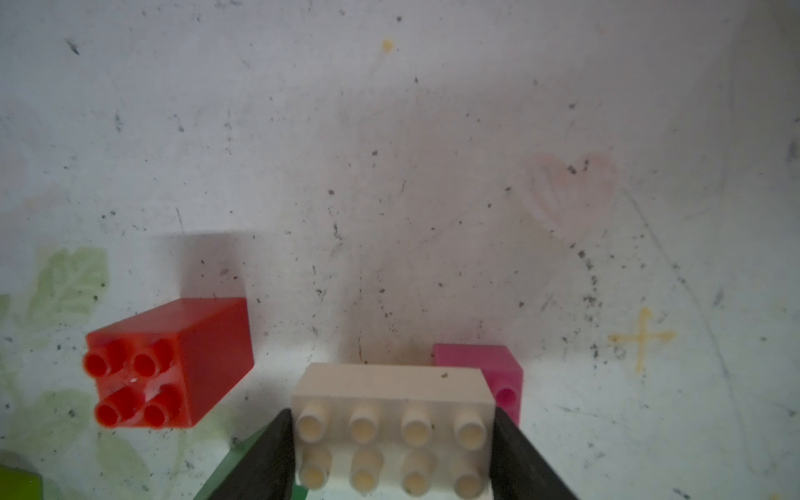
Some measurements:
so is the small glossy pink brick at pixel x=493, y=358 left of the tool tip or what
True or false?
false
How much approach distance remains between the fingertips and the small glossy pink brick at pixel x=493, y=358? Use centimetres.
About 2.2 cm.
